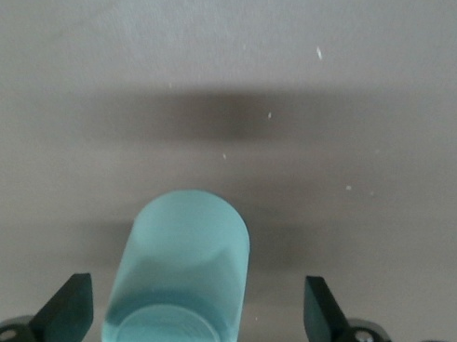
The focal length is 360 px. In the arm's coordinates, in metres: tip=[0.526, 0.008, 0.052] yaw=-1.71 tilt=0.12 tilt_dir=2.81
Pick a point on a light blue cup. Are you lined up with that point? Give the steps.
Light blue cup: pixel (177, 298)
Where the gripper would land: (201, 284)
Error right in the picture ≈ -0.008 m
Error up in the picture ≈ 0.011 m (measured in the arm's xy plane; from this camera angle, the point appears below the landing spot)
Picture right, in the arm's axes = (cos(yaw), sin(yaw)) = (cos(-1.71), sin(-1.71)) = (-0.139, -0.990)
Picture up, in the arm's axes = (-sin(yaw), cos(yaw)) = (0.990, -0.139)
Move = error right × picture right + error up × picture up = -0.008 × (-0.139, -0.990) + 0.011 × (0.990, -0.139) = (0.012, 0.006) m
New position = tip + move = (0.526, 0.008) + (0.012, 0.006) = (0.538, 0.014) m
Distance to move = √(0.012² + 0.006²) = 0.013 m
Lined up (within 0.02 m)? 0.013 < 0.02, so yes
